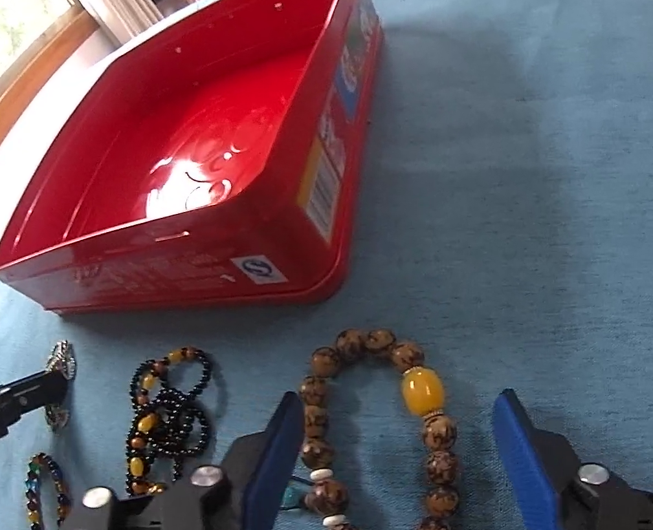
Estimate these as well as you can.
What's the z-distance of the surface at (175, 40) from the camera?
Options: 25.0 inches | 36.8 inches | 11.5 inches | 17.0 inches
11.5 inches
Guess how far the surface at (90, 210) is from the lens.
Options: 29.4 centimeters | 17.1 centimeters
29.4 centimeters
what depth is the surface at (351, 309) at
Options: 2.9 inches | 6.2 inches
6.2 inches
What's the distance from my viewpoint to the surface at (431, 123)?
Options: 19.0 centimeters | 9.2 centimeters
19.0 centimeters
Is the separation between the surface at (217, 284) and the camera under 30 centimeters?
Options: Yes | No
Yes
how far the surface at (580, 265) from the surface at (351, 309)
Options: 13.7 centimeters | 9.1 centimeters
9.1 centimeters
